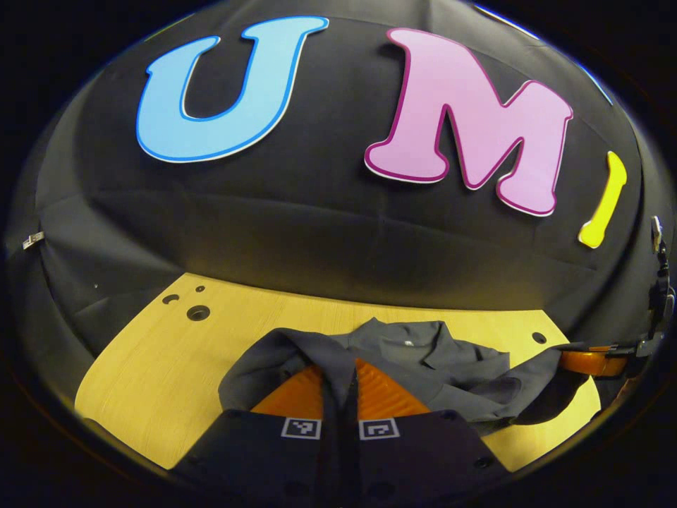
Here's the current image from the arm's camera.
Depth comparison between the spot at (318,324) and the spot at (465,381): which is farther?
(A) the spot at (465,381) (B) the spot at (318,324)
(B)
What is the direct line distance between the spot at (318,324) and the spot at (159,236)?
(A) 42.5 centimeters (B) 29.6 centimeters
(A)
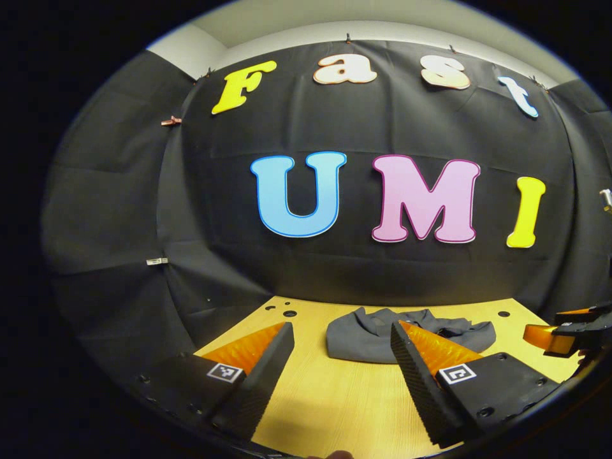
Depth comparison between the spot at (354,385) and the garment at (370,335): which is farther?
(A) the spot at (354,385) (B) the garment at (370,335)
(B)
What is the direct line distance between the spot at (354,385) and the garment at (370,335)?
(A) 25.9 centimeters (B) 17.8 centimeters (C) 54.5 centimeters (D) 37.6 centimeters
(B)
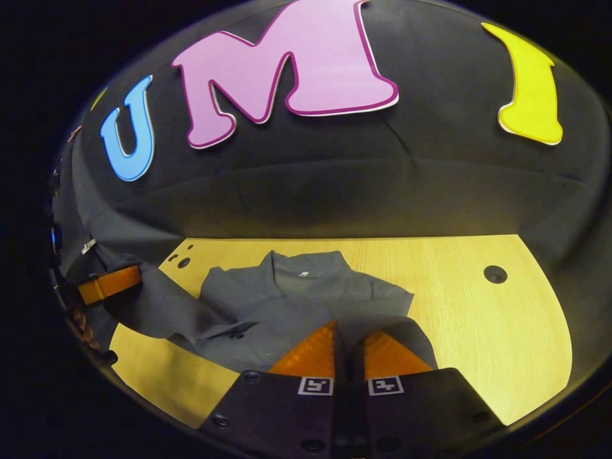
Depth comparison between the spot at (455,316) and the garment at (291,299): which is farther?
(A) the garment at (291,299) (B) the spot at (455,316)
(A)
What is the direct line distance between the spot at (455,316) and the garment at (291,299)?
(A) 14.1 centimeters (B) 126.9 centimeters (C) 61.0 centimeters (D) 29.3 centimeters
(D)
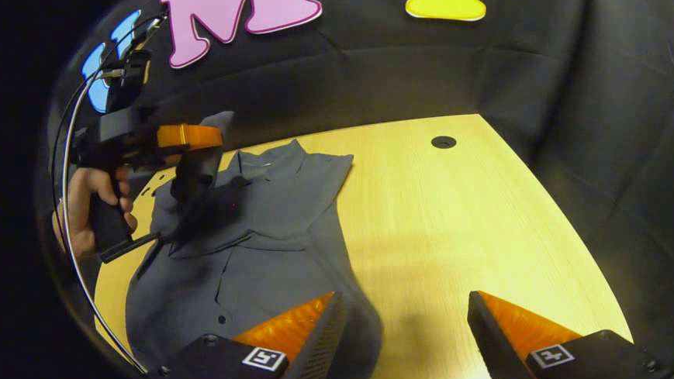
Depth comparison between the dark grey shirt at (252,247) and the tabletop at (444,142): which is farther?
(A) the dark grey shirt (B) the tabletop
(B)
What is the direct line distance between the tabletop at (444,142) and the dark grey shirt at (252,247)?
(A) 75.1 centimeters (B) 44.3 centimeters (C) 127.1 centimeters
(B)
